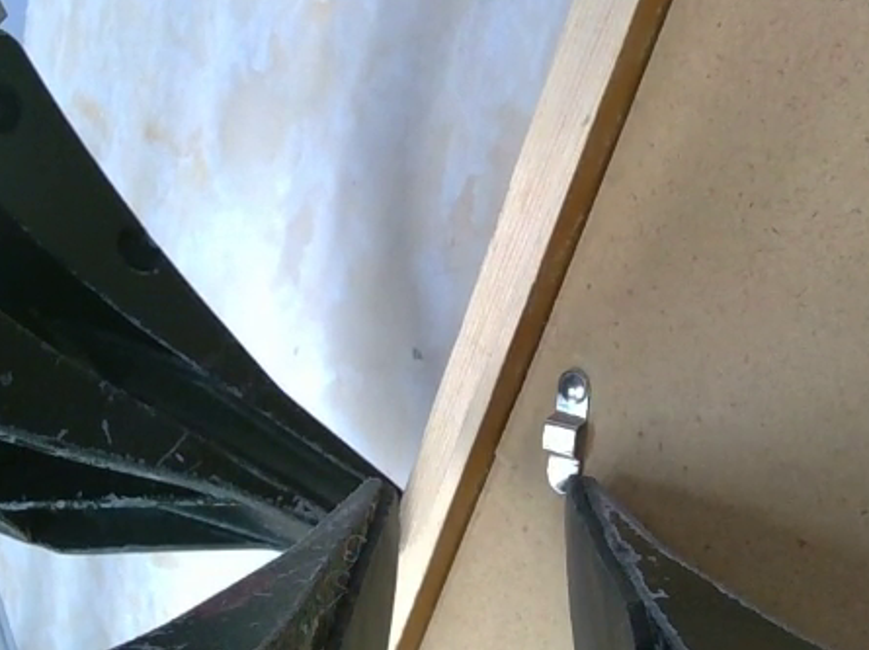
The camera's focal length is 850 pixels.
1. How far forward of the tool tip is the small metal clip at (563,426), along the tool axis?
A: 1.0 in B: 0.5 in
B
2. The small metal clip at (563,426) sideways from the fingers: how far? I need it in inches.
right by 0.6 in
